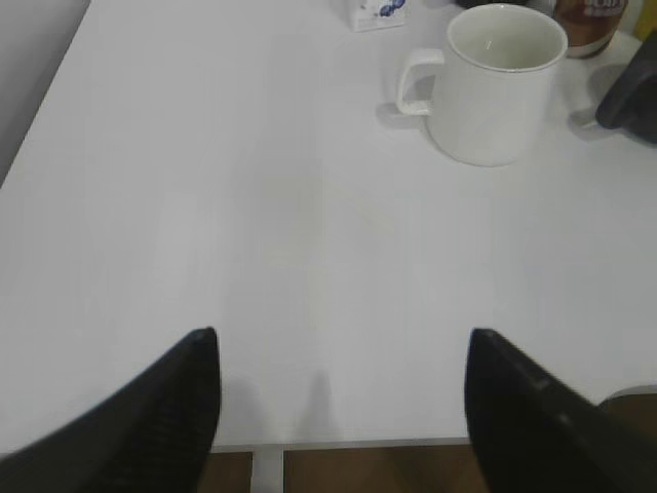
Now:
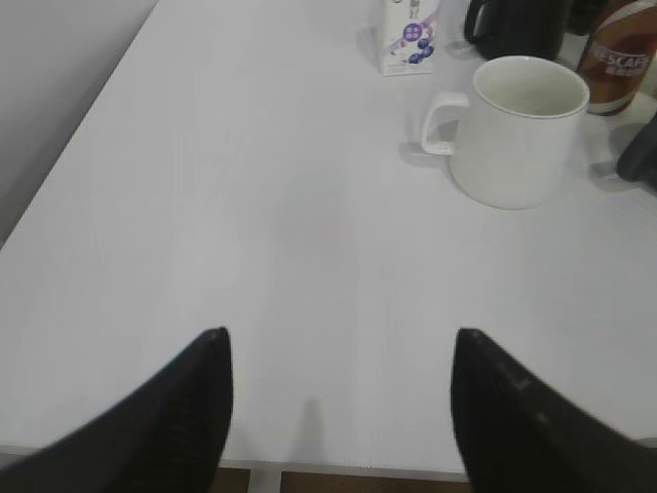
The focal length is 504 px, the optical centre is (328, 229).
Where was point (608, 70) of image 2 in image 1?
[586, 11]
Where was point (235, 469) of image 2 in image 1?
[232, 454]
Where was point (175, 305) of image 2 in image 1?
[160, 294]
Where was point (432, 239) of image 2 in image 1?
[415, 204]
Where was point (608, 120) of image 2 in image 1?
[587, 63]
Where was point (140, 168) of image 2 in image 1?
[109, 152]
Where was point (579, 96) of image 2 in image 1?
[557, 45]
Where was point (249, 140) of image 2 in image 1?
[221, 113]
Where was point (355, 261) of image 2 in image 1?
[339, 233]
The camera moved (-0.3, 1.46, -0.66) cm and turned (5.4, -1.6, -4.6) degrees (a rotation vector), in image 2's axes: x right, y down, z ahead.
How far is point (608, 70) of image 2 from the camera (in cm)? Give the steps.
Match in image 1: (586, 11)
Lens distortion: small
Corrected for the turn = (586, 11) rotated by (-5.4, 1.6, 4.6) degrees = (610, 84)
Parallax in y = 84 - 70 = 14 px
Pixels from centre = 84 - 229 = -145 px
Depth = (focal length * move down - pixels from centre * move ahead) / parallax = (504 * 1.46 - (-145) * (-0.66)) / 14 = (735.84 - 95.7) / 14 = 640.14 / 14 = 45.7 cm
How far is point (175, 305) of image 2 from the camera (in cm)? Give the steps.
Match in image 1: (160, 294)
Lens distortion: small
Corrected for the turn = (160, 294) rotated by (-5.4, 1.6, 4.6) degrees = (166, 329)
Parallax in y = 329 - 305 = 24 px
Pixels from centre = 329 - 229 = 100 px
Depth = (focal length * move down - pixels from centre * move ahead) / parallax = (504 * 1.46 - 100 * (-0.66)) / 24 = (735.84 - (-66)) / 24 = 801.84 / 24 = 33.4 cm
